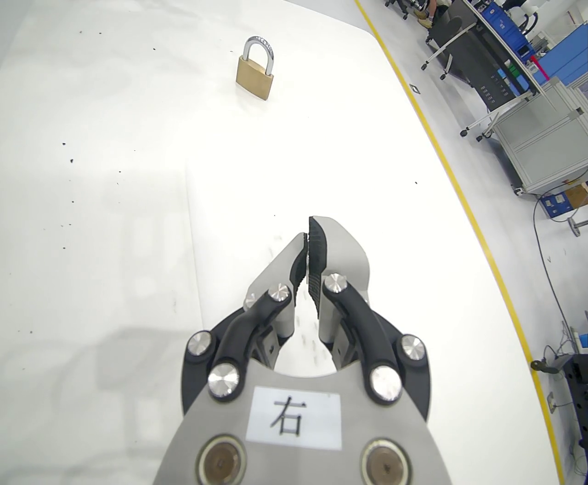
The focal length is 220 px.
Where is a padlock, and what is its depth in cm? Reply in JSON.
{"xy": [254, 75], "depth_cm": 26.1}
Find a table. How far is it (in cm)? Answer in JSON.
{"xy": [114, 114], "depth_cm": 20.2}
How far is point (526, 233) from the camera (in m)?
2.176
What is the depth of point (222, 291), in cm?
17.9
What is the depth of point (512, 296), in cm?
167.4
